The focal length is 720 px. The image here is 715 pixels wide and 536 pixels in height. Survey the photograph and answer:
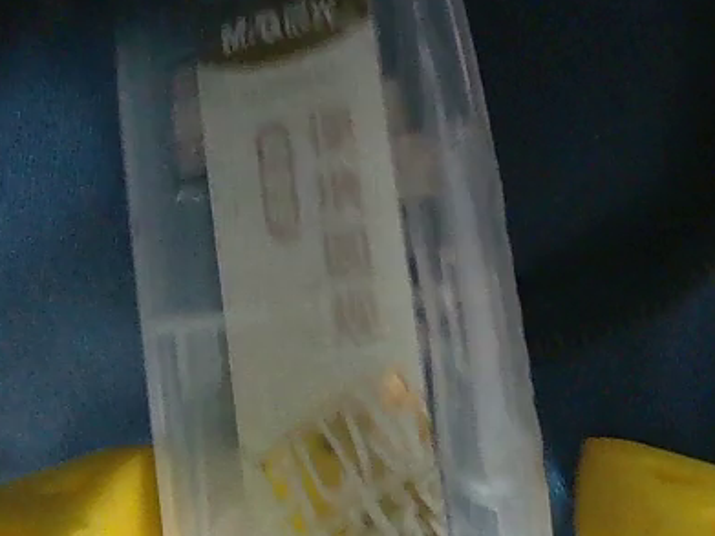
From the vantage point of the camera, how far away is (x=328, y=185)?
2.85 inches

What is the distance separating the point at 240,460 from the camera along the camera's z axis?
0.252ft

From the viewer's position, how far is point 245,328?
75 millimetres

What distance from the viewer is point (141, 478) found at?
0.292 feet

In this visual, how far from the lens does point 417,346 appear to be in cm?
7.2

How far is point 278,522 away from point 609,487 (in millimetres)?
39

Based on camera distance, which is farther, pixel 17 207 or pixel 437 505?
pixel 17 207

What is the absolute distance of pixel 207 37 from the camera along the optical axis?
0.08m

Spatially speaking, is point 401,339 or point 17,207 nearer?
point 401,339

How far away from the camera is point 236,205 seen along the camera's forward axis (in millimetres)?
75

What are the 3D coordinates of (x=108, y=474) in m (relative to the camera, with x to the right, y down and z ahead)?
(-0.028, 0.023, 0.084)

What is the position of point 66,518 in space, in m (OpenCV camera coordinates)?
(-0.029, 0.025, 0.074)

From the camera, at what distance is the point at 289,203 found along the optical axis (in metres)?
0.07

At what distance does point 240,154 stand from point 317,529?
0.04m

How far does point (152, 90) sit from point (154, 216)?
14 millimetres
